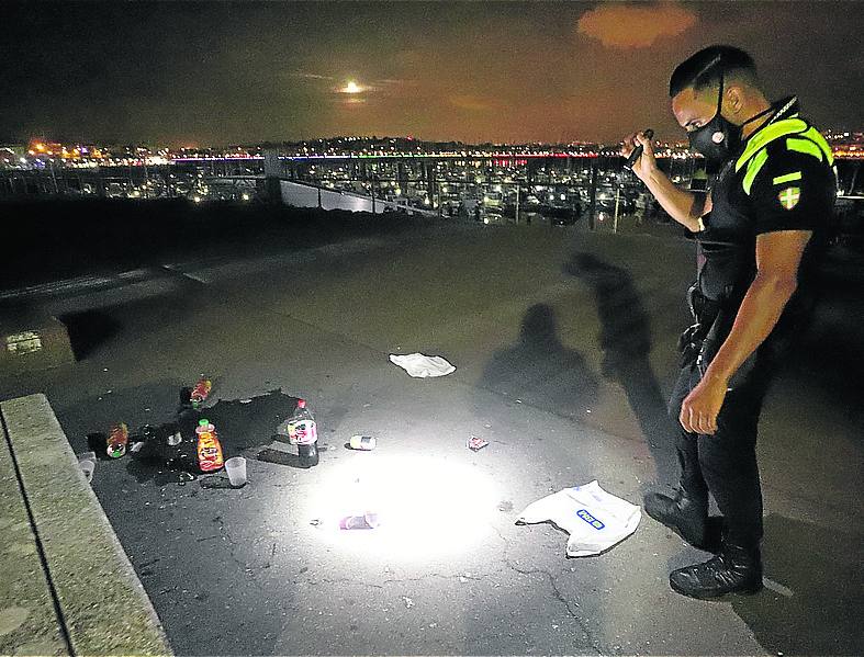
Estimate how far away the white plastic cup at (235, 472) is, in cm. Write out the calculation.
Opposite edges: (236, 456), (236, 488)
Physical size ≈ 20.2 cm
Apparent size = 488 − 456 = 32 px
Focal length ≈ 510 px
Distance = focal length × physical size ÷ apparent size = 510 × 20.2 ÷ 32 = 321.9 cm
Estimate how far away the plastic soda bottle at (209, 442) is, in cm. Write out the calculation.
Opposite edges: (202, 419), (213, 472)
Physical size ≈ 36.5 cm
Apparent size = √((213 − 202)² + (472 − 419)²) = 54 px
Distance = focal length × physical size ÷ apparent size = 510 × 36.5 ÷ 54 = 344.7 cm
